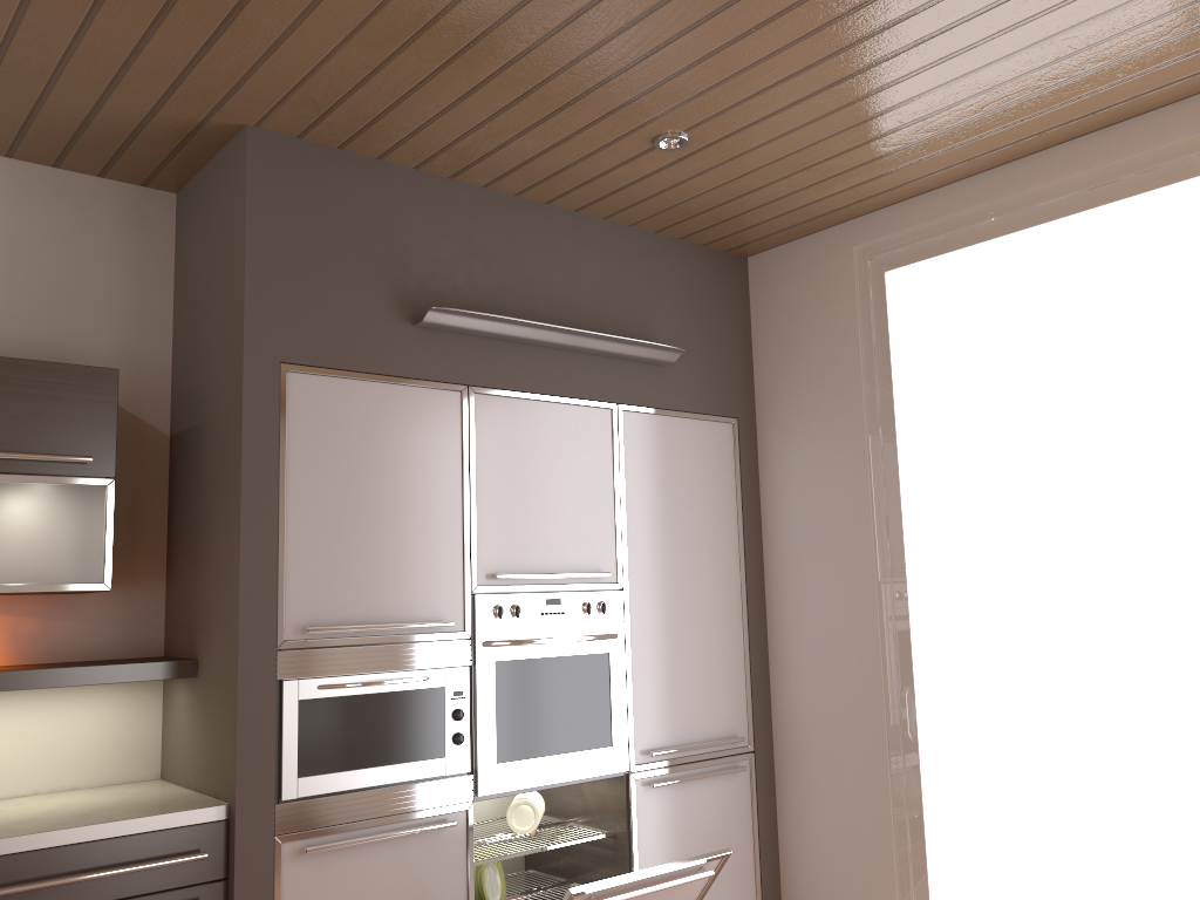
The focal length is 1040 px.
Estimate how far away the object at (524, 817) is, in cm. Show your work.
Endpoints: (524, 794), (524, 835)
Physical size ≈ 13.5 cm
Size in pixels = 835 - 794 = 41 px
Distance from the camera = focal length · physical size / size in pixels = 1040 · 13.5 / 41 = 342.4 cm
